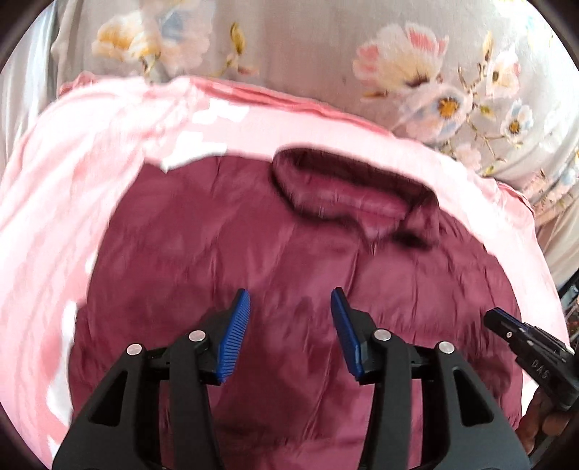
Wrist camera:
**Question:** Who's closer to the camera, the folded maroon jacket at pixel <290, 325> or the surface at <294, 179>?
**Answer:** Pretty sure it's the folded maroon jacket at pixel <290, 325>.

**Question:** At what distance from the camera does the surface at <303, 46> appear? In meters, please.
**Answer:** It's 0.288 m away.

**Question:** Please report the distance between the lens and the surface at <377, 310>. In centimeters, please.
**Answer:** The depth is 17.4 cm.

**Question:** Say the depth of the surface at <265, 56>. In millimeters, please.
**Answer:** 314 mm.

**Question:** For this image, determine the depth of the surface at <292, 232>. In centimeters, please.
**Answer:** I'd estimate 21.1 cm.

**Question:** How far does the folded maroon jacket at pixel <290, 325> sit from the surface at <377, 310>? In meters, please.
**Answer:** Just about 0.079 m.

